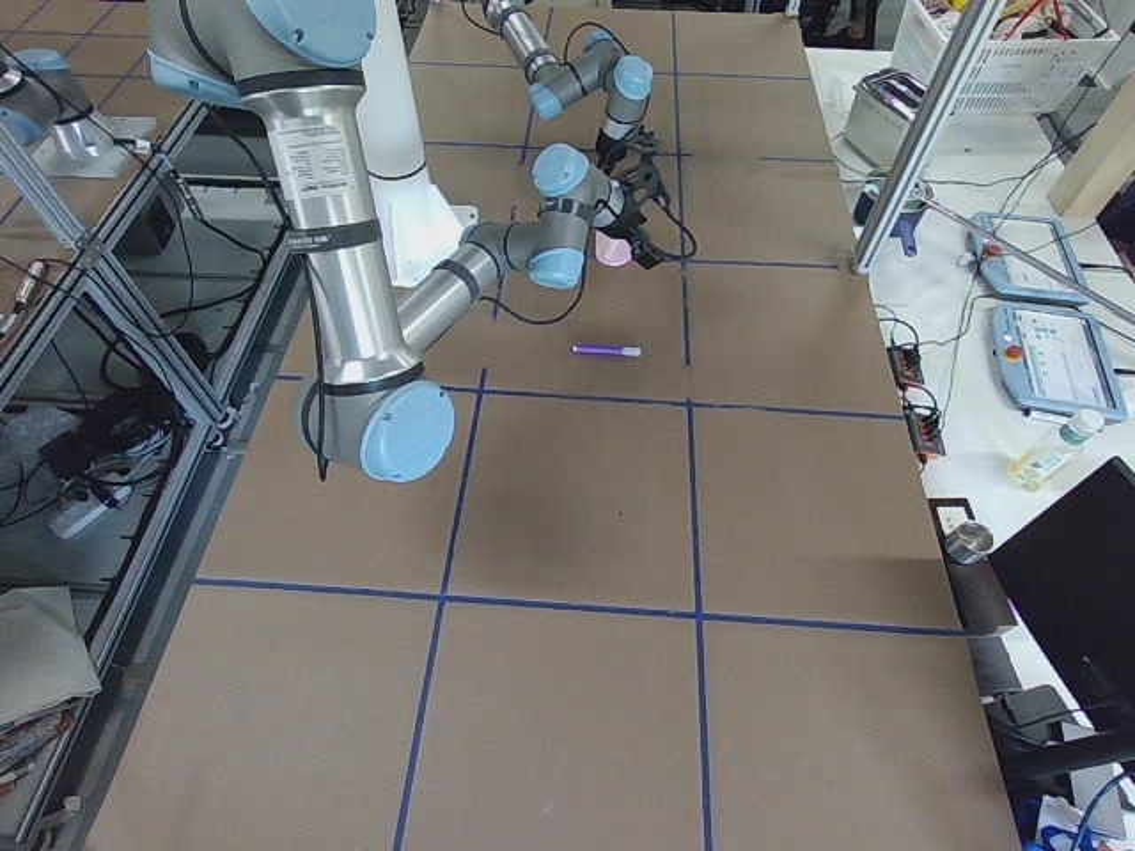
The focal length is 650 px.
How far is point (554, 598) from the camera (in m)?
1.026
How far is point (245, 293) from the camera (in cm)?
240.0
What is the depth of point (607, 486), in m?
1.142
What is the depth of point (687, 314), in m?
1.379
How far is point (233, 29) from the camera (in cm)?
56.4
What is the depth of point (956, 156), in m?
1.883
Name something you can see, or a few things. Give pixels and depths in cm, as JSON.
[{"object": "purple highlighter pen", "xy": [598, 350], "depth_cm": 130.7}, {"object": "steel cup", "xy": [970, 543], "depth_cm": 109.3}, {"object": "aluminium frame post", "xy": [976, 31], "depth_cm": 101.5}, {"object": "black monitor", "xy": [1068, 568], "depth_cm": 85.2}, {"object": "blue saucepan with lid", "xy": [910, 211], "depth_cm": 164.2}, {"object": "metal grabber stick", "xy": [1105, 302], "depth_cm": 151.2}]
